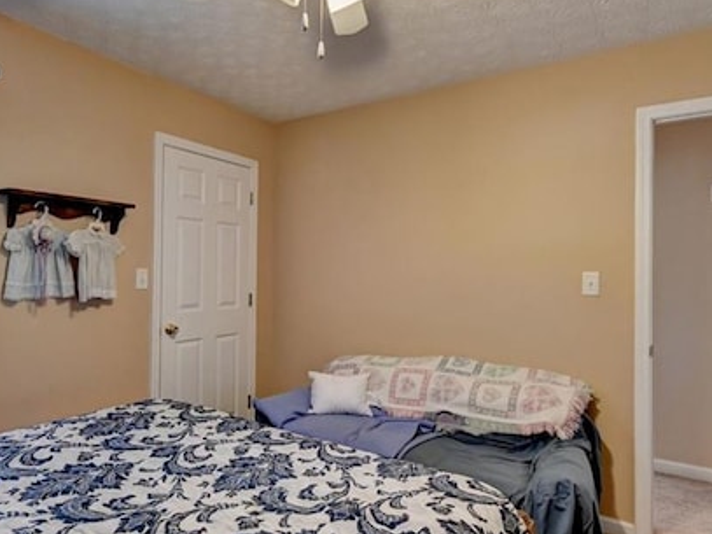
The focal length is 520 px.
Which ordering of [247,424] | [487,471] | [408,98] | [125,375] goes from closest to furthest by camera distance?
[247,424]
[487,471]
[125,375]
[408,98]

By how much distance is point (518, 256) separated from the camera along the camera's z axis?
9.78ft

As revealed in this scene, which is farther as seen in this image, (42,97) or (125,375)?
(125,375)

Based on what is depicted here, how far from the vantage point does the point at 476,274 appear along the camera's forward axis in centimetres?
310

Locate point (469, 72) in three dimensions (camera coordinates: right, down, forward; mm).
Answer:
(621, -1089, 2973)

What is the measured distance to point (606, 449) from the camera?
276 cm

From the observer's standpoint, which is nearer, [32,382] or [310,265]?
[32,382]

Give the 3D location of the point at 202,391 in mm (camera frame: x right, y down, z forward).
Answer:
(-995, 793, 3279)

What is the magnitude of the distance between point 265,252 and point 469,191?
1.53 meters

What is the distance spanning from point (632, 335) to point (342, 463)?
71.4 inches

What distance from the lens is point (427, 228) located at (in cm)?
326

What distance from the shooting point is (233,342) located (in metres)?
3.54

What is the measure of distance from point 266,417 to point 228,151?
1.76m

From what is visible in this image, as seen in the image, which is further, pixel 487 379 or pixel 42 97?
pixel 487 379

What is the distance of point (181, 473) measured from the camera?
4.64ft

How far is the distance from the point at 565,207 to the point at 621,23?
2.90 ft

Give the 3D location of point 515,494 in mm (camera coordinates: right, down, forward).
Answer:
(592, 863, 2093)

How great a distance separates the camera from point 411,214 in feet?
10.9

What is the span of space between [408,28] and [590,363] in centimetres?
187

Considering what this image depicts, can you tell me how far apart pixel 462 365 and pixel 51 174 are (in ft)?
7.73

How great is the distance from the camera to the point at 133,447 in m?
1.60

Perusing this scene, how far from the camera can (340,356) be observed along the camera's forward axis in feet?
11.7

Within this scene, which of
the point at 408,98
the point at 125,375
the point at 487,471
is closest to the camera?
the point at 487,471
